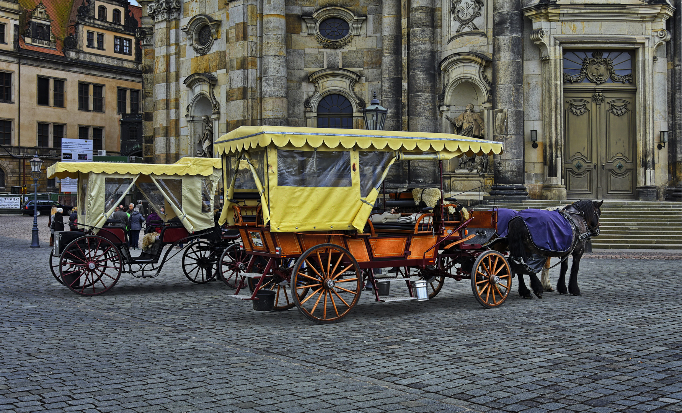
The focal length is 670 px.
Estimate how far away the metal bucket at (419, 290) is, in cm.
976.6
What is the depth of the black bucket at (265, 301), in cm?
916.4
